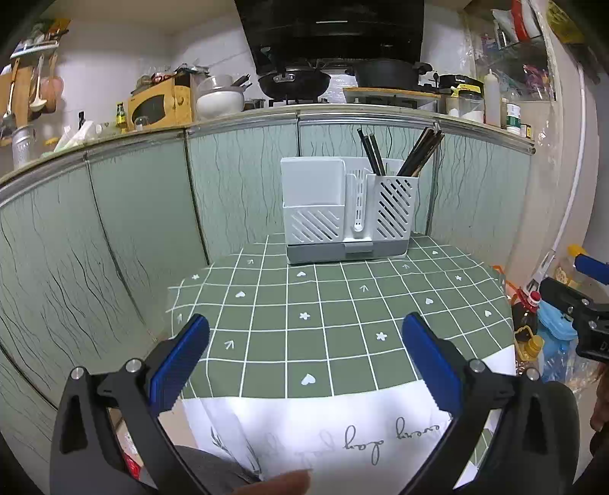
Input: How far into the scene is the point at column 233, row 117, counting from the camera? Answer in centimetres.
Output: 68.8 cm
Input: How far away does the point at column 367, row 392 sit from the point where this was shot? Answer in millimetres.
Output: 209 mm
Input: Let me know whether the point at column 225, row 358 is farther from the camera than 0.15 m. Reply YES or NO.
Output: YES
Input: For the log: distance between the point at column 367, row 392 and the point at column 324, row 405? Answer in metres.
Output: 0.049 m
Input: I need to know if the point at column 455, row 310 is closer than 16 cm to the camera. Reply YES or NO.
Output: NO
